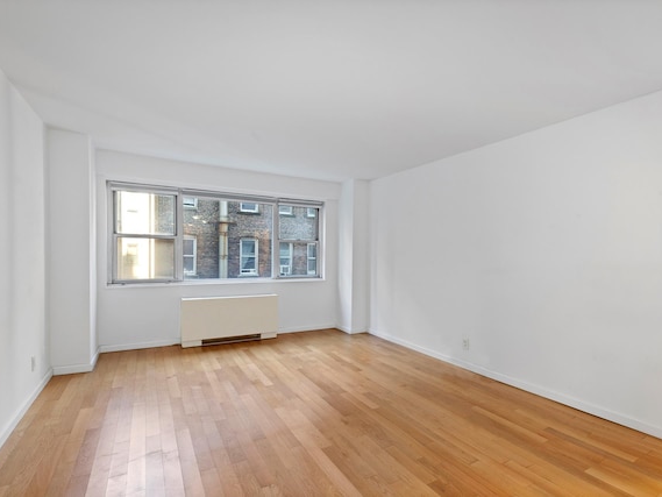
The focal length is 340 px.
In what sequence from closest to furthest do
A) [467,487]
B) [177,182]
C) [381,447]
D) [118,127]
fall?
[467,487], [381,447], [118,127], [177,182]

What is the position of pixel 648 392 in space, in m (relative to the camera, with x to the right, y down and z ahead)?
(2.38, 1.08, 2.46)

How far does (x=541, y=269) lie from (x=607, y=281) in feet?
1.75

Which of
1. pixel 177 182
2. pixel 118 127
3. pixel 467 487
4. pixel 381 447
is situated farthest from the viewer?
pixel 177 182

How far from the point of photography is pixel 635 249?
2.55 metres

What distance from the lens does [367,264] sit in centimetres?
562

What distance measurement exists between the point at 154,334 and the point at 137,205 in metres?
1.77

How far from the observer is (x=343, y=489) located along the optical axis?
1892 mm

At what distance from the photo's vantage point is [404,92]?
2.51 m

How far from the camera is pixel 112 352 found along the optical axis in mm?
4396

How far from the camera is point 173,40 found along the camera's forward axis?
195cm

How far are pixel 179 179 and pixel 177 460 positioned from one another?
358cm

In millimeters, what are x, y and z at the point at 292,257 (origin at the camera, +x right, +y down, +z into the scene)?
(-651, 157, 5827)

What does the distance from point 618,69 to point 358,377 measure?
3304 mm

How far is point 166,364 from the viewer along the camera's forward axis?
13.0ft

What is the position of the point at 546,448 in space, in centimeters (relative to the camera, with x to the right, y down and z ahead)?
(147, 137, 228)

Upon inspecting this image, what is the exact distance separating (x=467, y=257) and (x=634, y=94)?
6.65 feet

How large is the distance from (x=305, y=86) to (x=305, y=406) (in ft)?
8.43

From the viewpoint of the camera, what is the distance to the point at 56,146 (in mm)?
3595

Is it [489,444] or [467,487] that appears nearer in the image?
[467,487]

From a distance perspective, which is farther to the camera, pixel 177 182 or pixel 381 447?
pixel 177 182

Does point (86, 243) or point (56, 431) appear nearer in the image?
point (56, 431)

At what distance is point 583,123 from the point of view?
2851mm
